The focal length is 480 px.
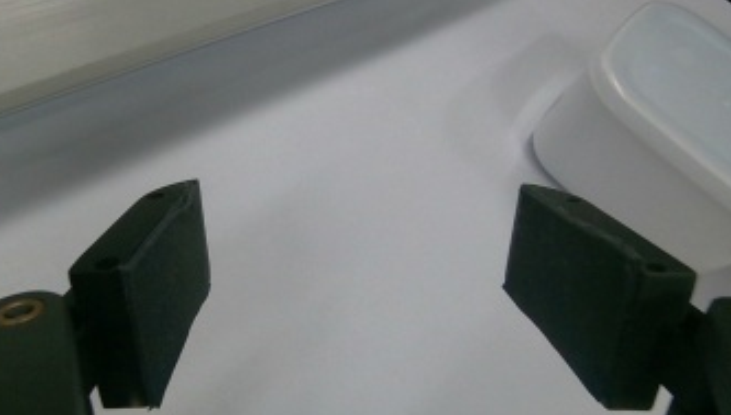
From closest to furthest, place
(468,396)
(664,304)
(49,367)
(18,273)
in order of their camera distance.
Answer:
(49,367), (664,304), (18,273), (468,396)

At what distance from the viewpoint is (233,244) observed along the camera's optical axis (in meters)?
0.193

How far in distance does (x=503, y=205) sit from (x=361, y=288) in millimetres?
98

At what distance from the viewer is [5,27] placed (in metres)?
0.191

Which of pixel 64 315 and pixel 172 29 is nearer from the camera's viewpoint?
pixel 64 315

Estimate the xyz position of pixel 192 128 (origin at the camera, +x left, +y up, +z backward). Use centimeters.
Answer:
(8.0, 3.6, -21.4)

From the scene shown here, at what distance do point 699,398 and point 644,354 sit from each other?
0.011 metres

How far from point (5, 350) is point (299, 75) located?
214 millimetres

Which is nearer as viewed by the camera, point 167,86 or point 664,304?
point 664,304

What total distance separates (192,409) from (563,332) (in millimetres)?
124

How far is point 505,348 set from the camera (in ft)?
0.697

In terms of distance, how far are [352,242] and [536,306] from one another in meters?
0.117

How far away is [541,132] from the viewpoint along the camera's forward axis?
278 mm

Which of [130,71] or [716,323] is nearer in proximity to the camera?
[716,323]

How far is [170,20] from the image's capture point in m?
0.223

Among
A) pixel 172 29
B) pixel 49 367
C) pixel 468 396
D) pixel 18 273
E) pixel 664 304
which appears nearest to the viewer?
pixel 49 367

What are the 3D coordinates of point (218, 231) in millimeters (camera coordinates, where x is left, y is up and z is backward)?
(61, -10, -193)

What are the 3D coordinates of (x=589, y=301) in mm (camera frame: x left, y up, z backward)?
(-40, -17, -88)

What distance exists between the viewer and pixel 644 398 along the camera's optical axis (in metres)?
0.084

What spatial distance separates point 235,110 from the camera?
8.98 inches

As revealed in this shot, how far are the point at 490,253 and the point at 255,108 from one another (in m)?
0.135

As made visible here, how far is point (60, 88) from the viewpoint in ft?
0.633

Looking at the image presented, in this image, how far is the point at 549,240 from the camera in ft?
0.323
